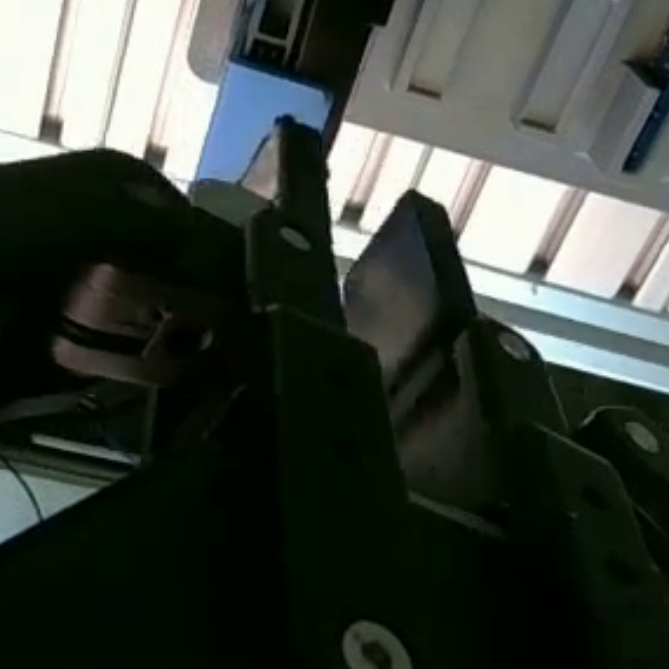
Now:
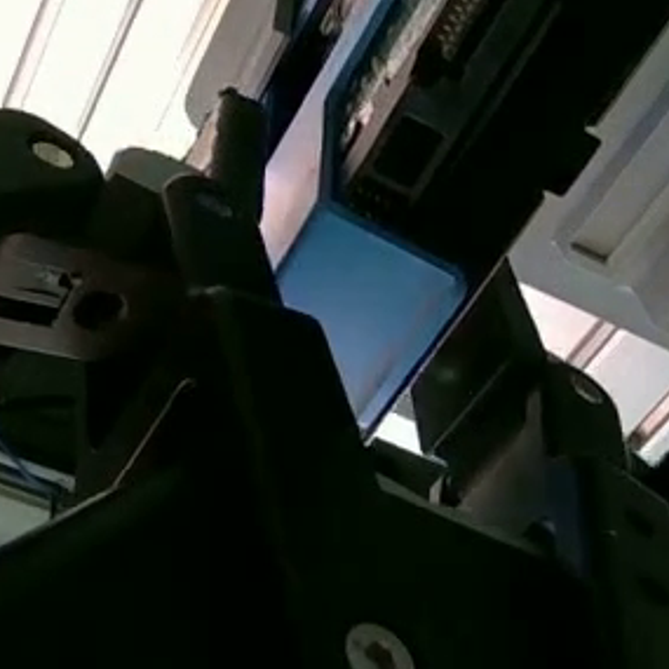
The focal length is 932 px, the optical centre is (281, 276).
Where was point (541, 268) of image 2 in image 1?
[509, 146]
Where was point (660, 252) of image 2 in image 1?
[602, 116]
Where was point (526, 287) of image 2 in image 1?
[497, 167]
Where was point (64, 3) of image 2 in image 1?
out of view
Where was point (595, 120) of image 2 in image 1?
out of view
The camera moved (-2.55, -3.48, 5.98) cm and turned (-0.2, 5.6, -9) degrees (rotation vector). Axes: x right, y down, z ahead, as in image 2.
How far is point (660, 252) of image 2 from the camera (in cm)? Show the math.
Same point in image 1: (602, 116)
Lens distortion: small
Corrected for the turn = (602, 116) rotated by (0.2, -5.6, 9) degrees = (524, 161)
Shift in x = 524 - 660 = -136 px
Pixels from centre = 524 - 281 = 243 px
Depth = (focal length × move right - pixels from centre × move ahead) / shift = (932 × (-2.55) - 243 × 5.98) / (-136) = (-2376.6 - 1453.14) / (-136) = -3829.74 / (-136) = 28.2 cm
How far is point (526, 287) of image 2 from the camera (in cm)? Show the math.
Same point in image 1: (497, 167)
Lens distortion: small
Corrected for the turn = (497, 167) rotated by (0.2, -5.6, 9) degrees = (418, 193)
Shift in x = 418 - 526 = -108 px
Pixels from centre = 418 - 281 = 137 px
Depth = (focal length × move right - pixels from centre × move ahead) / shift = (932 × (-2.55) - 137 × 5.98) / (-108) = (-2376.6 - 819.26) / (-108) = -3195.86 / (-108) = 29.6 cm
